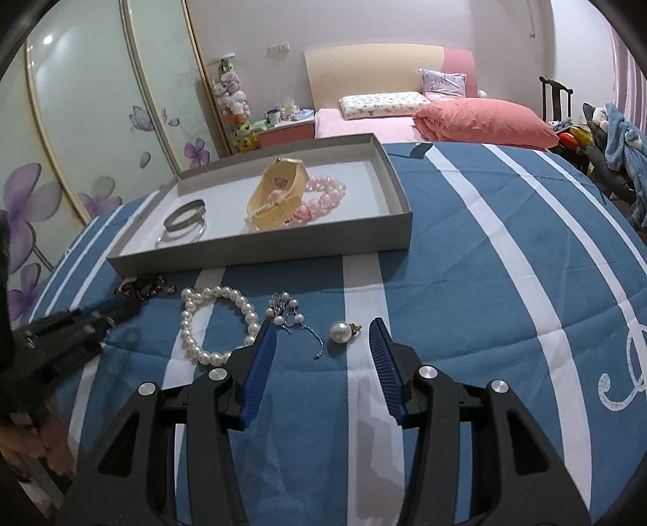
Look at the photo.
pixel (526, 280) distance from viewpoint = 14.6 centimeters
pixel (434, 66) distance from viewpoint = 144.7 centimeters
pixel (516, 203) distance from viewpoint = 21.2 centimeters
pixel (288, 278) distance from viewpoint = 19.2 centimeters
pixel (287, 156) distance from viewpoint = 33.7 centimeters
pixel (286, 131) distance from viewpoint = 172.1 centimeters
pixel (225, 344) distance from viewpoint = 15.8 centimeters
